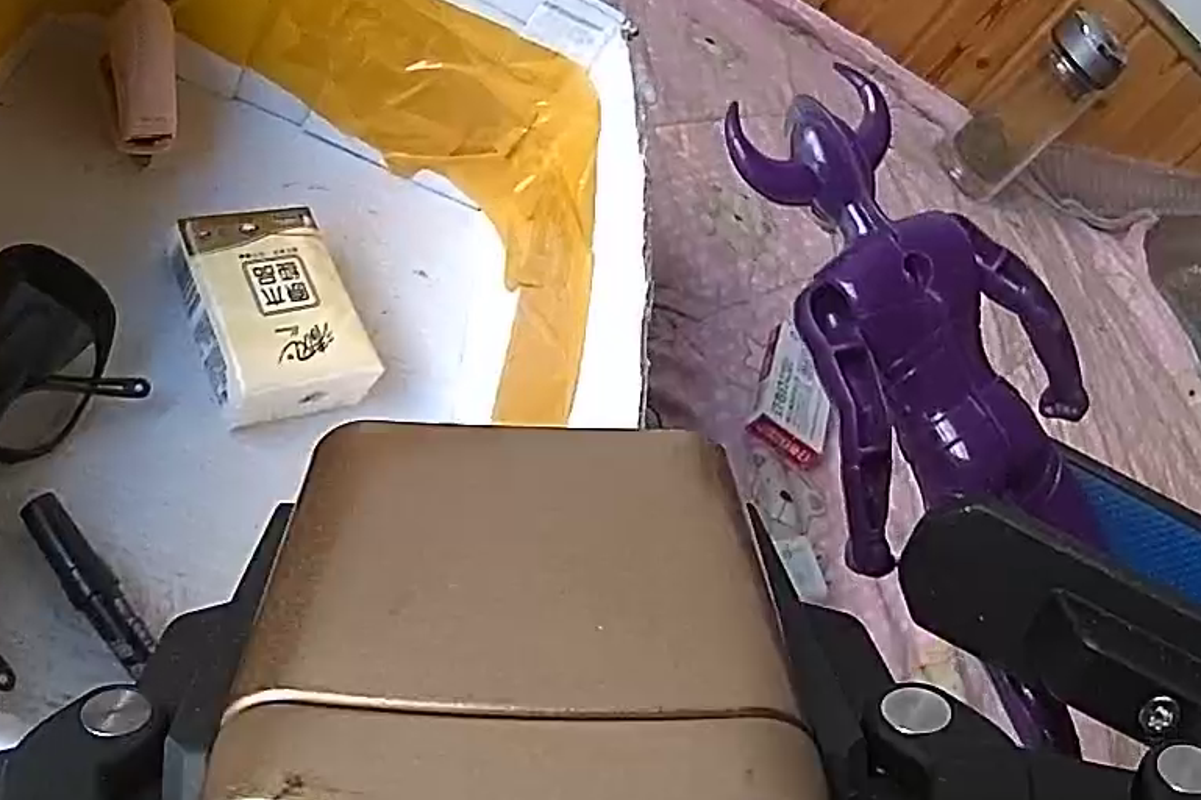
distance from the dark pen-like stick at (81, 569) to the tan tube at (144, 71) is roughly 19.3 centimeters
From the viewpoint of this photo, the gold tin is 6.8 centimeters away.
The small pack lies at roughly 31.8 centimeters from the camera.
The tan tube is at a depth of 34.7 centimeters.
The vector from the small pack at (281, 319) to the gold tin at (517, 686) has a length of 26.3 centimeters.
